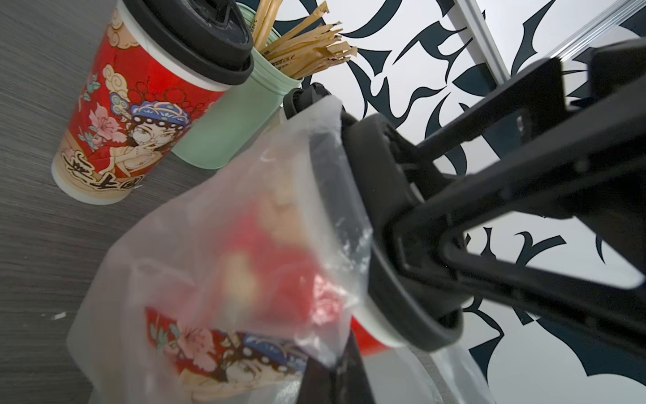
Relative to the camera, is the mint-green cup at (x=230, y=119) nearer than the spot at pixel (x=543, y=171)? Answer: nope
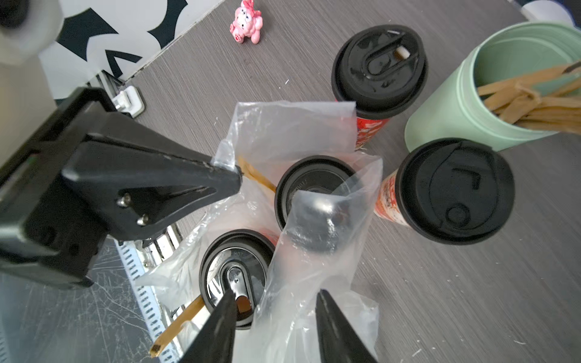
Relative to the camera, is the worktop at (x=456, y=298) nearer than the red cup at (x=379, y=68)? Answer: nope
